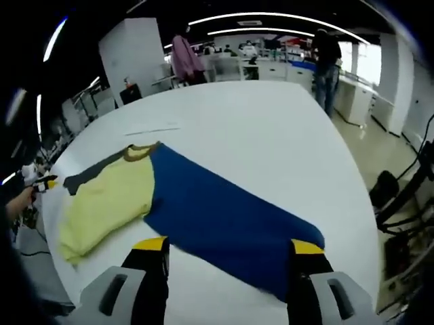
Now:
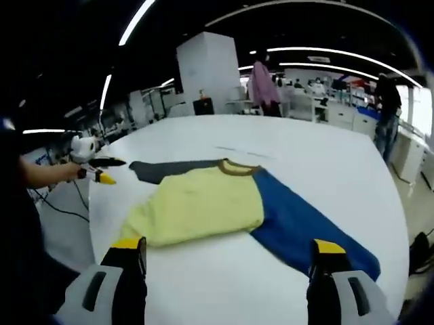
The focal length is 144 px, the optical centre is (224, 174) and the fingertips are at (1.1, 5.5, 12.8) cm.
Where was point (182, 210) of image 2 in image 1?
[92, 213]
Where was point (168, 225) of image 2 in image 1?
[83, 232]
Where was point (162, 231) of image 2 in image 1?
[81, 239]
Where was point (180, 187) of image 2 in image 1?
[91, 190]
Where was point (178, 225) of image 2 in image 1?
[90, 230]
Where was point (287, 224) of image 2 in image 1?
[177, 201]
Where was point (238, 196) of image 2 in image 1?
[134, 183]
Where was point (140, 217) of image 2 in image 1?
[67, 232]
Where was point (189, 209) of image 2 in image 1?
[98, 209]
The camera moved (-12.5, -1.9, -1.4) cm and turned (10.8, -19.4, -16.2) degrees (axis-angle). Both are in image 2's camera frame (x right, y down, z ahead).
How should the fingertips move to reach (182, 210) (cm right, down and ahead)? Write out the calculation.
Same point in image 1: (92, 213)
Lens distortion: too large to triangulate
Estimated depth ≈ 27.9 cm
Right of the camera ≈ -8.7 cm
Down from the camera ≈ 7.4 cm
From the fingertips = (right, down, depth) - fingertips = (-8.7, 7.4, 27.9) - (1.1, 5.5, 12.8) = (-9.8, 1.9, 15.1) cm
Is that point where the fingertips would close? no
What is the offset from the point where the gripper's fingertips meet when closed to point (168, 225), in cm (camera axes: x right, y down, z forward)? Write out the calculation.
Same point in image 1: (83, 232)
Lens distortion: too large to triangulate
Estimated depth ≈ 23.9 cm
Right of the camera ≈ -10.3 cm
Down from the camera ≈ 9.4 cm
From the fingertips = (right, down, depth) - fingertips = (-10.3, 9.4, 23.9) - (1.1, 5.5, 12.8) = (-11.4, 3.9, 11.1) cm
Is that point where the fingertips would close? no
